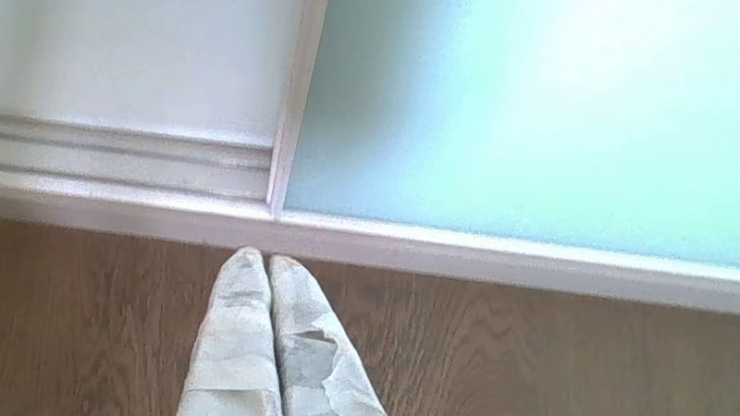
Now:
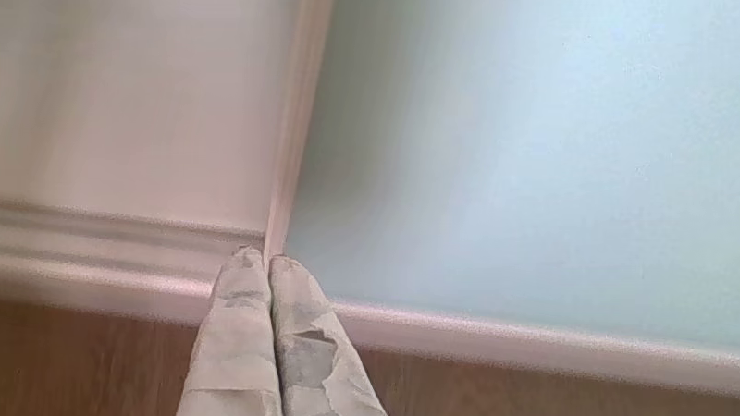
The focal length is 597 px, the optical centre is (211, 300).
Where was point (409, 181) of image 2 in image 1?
[434, 83]
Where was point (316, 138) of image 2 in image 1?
[333, 31]
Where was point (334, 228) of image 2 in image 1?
[348, 138]
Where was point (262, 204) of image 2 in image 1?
[269, 119]
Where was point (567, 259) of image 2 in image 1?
[600, 171]
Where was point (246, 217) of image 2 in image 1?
[252, 131]
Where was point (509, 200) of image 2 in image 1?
[544, 104]
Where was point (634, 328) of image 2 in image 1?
[661, 247]
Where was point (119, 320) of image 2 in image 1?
[119, 240]
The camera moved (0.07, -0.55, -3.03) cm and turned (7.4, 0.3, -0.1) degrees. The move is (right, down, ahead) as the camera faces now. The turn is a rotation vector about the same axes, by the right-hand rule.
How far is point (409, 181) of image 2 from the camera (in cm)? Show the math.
Match in image 1: (434, 83)
Lens distortion: small
Without the rotation = (434, 83) rotated by (-7.4, -0.3, 0.1) degrees = (423, 168)
Disparity in x = 423 - 409 = 14 px
Pixels from centre = 423 - 211 = 212 px
Depth = (focal length * move right - pixels from centre * move ahead) / disparity = (597 * 0.07 - 212 * (-3.03)) / 14 = (41.79 - (-642.36)) / 14 = 684.15 / 14 = 48.9 cm
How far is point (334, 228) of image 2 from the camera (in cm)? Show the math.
Match in image 1: (348, 138)
Lens distortion: small
Without the rotation = (348, 138) rotated by (-7.4, -0.3, 0.1) degrees = (341, 219)
Disparity in y = 219 - 228 = -9 px, too small to triangulate
Estimated depth ~ 56.2 cm
